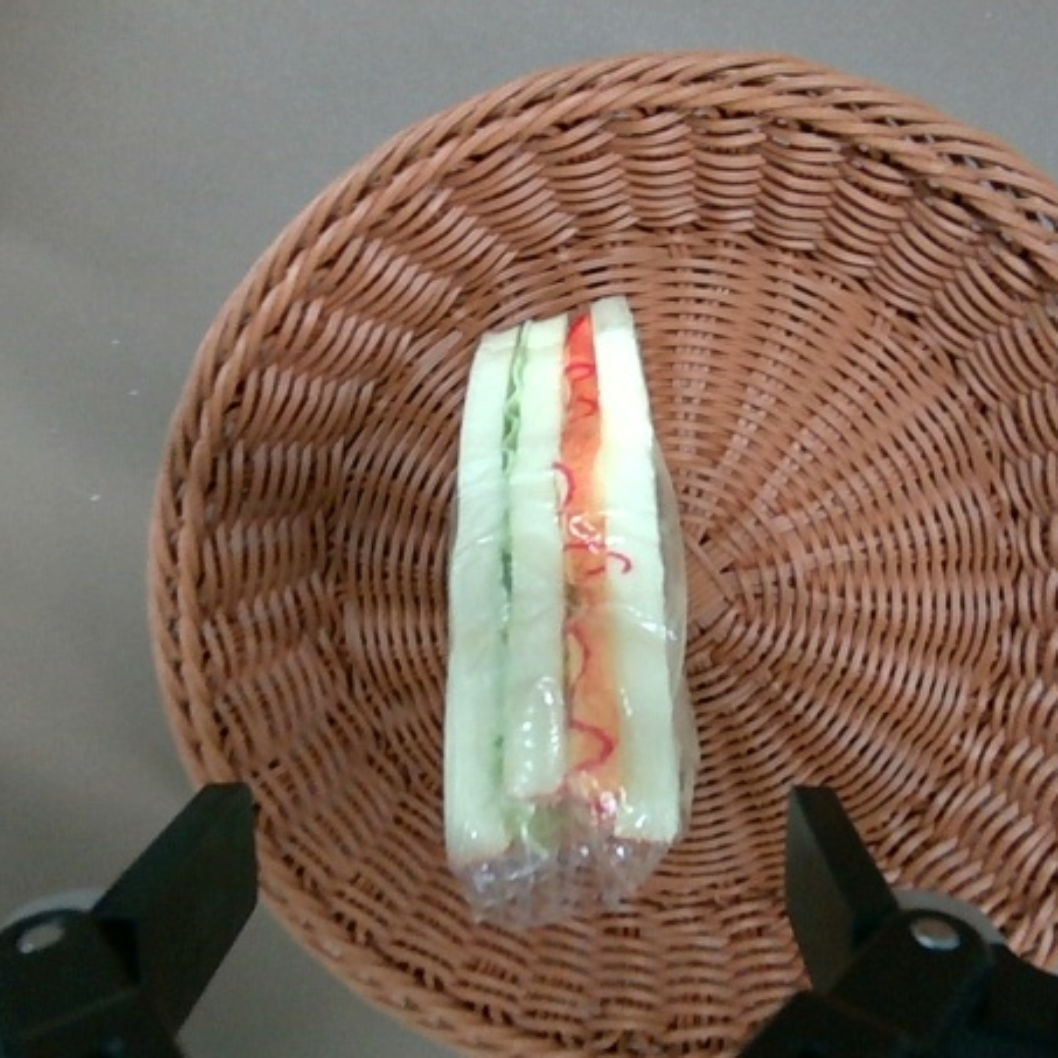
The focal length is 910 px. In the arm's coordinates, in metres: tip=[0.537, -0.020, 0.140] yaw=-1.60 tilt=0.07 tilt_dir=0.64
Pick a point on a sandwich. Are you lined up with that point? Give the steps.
Sandwich: at (561, 615)
Going straight down, the gripper lands at: (534, 775)
Gap right in the picture ≈ 0.005 m
Gap up in the picture ≈ 0.028 m
Picture right, in the arm's axes = (cos(yaw), sin(yaw)) = (cos(-1.60), sin(-1.60)) = (-0.029, -1.000)
Picture up, in the arm's axes = (-sin(yaw), cos(yaw)) = (1.000, -0.029)
Move = gap right × picture right + gap up × picture up = 0.005 × (-0.029, -1.000) + 0.028 × (1.000, -0.029) = (0.028, -0.006) m
New position = tip + move = (0.537, -0.020) + (0.028, -0.006) = (0.565, -0.026) m
Length of the move = √(0.028² + (-0.006)²) = 0.029 m
Lined up (within 0.02 m)? 0.029 ≥ 0.02, so no
